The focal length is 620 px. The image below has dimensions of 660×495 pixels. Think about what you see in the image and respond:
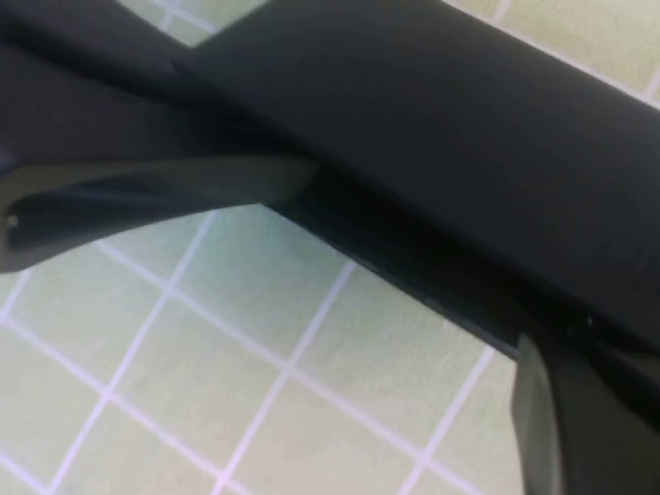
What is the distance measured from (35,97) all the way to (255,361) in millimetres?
111

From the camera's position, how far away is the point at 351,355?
7.54 inches

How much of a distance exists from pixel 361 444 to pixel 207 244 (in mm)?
80

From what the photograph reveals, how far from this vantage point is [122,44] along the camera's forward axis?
0.124 m

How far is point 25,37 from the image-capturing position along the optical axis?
113 millimetres

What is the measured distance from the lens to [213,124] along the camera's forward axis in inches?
5.09

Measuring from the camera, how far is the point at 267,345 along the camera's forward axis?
0.197 m

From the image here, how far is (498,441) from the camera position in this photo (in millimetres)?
181

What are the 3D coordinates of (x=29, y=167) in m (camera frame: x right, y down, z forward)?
(-0.047, -0.015, 0.099)

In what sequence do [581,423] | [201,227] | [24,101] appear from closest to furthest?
[581,423] → [24,101] → [201,227]

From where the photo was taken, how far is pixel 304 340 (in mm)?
195

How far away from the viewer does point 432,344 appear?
0.187m

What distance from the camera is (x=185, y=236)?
20.6 cm

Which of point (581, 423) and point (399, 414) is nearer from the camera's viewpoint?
point (581, 423)

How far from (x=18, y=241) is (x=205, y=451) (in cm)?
10.1

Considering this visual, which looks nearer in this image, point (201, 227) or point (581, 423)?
point (581, 423)

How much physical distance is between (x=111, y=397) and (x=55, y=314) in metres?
0.035

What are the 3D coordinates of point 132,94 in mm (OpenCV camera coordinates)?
(-38, -33, 124)

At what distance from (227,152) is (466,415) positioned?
0.107m

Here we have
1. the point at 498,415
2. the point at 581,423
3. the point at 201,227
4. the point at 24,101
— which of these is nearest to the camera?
the point at 581,423

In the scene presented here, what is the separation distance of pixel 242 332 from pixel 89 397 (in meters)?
0.058

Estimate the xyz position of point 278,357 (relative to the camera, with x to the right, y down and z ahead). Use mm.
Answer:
(-15, 30, 196)

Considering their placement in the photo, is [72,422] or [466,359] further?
[72,422]
